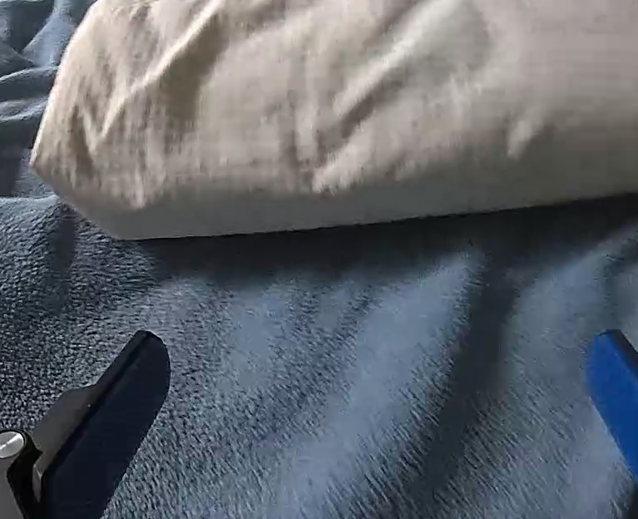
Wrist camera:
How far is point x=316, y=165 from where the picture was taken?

17.7 centimeters or so.

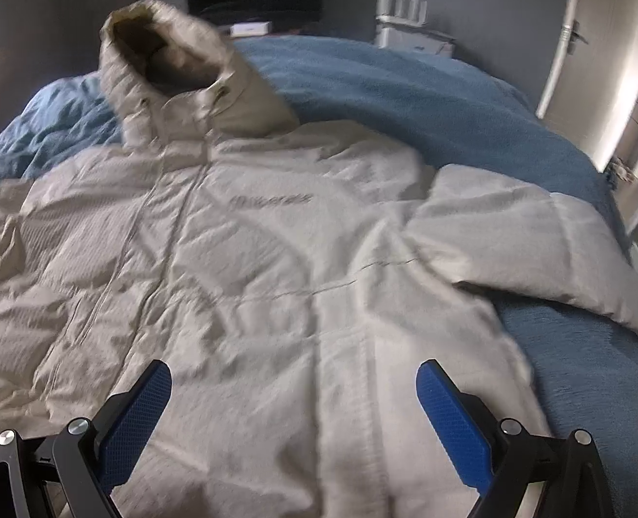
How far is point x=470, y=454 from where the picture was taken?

6.2 centimeters or so.

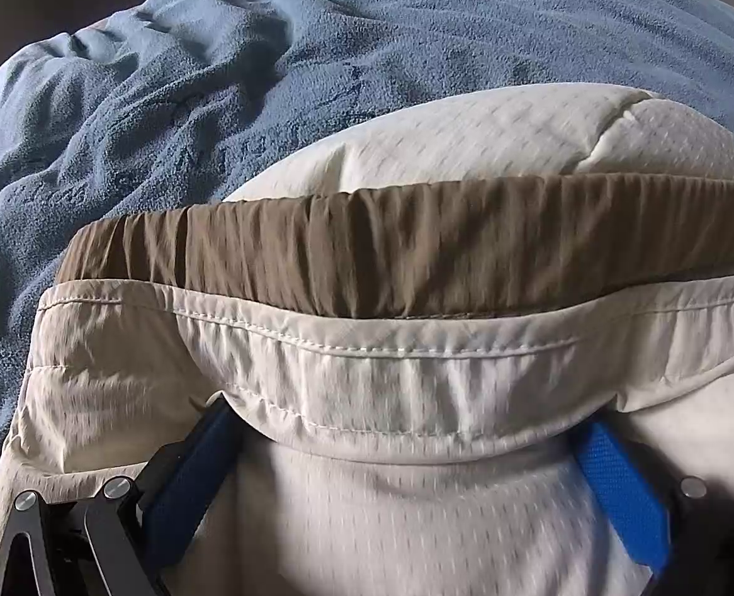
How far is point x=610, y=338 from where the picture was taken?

8.1 centimeters or so.

